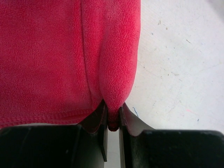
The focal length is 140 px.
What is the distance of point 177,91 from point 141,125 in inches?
6.60

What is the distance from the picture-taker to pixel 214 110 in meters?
0.267

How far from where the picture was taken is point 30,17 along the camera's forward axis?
0.136 m

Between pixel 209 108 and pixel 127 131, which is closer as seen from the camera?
pixel 127 131

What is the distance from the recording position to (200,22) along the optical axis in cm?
22.7

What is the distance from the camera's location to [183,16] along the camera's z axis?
0.695 ft

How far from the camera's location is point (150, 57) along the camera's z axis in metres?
0.196

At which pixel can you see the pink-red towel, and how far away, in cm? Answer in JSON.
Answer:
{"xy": [49, 52], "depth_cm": 14.5}

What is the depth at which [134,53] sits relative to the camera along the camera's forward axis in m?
0.135

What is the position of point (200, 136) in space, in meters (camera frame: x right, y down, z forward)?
(0.020, 0.012, 0.032)

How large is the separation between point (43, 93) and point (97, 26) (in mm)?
92

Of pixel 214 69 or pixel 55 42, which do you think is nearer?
pixel 55 42

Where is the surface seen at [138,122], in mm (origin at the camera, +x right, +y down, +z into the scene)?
(15, 23, 87)

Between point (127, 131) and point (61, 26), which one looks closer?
point (127, 131)

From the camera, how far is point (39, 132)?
33 mm

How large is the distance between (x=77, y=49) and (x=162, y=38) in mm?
125

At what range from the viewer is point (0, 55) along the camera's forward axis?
0.428 ft

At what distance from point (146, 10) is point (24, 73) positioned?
0.169 metres
